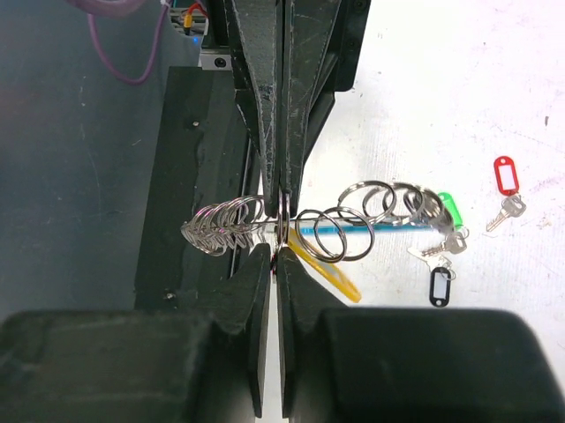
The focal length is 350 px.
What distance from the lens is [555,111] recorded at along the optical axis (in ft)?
1.366

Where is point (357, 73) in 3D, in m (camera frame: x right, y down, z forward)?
(0.104, -0.184, 0.465)

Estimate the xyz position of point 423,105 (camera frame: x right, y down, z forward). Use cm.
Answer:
(18.4, -13.5, 44.5)

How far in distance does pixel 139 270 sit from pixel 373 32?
0.460 metres

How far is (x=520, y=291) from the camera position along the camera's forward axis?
40.0cm

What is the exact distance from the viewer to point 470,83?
1.436 feet

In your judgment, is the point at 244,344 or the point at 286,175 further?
the point at 286,175

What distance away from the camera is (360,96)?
46.0 cm

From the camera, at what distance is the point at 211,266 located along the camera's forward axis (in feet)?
1.539

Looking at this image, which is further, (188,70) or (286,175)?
(188,70)

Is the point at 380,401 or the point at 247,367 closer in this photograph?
the point at 380,401

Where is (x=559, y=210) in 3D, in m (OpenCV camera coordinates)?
(0.327, 0.000, 0.403)

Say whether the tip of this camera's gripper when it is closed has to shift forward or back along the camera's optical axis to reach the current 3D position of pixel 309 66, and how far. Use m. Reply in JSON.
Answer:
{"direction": "back", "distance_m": 0.028}

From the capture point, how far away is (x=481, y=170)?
423 mm

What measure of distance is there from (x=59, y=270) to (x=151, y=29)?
39.0 cm

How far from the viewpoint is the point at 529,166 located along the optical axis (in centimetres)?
41.4

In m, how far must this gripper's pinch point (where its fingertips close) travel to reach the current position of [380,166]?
0.332

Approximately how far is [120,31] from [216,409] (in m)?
0.628

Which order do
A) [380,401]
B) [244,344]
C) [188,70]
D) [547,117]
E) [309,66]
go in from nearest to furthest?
1. [380,401]
2. [244,344]
3. [309,66]
4. [547,117]
5. [188,70]

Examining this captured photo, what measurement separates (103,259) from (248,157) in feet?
0.839

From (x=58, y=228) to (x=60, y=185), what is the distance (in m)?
0.066

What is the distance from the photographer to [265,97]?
12.3 cm

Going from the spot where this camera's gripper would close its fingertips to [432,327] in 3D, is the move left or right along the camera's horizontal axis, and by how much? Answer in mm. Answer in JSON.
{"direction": "right", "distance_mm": 17}

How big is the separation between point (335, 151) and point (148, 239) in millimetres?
285

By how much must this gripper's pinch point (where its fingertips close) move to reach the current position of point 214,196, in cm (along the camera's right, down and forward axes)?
(-8.9, -3.8, 33.1)

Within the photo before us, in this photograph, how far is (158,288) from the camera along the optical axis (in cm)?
47.8

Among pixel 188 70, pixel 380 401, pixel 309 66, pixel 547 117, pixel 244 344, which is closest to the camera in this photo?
pixel 380 401
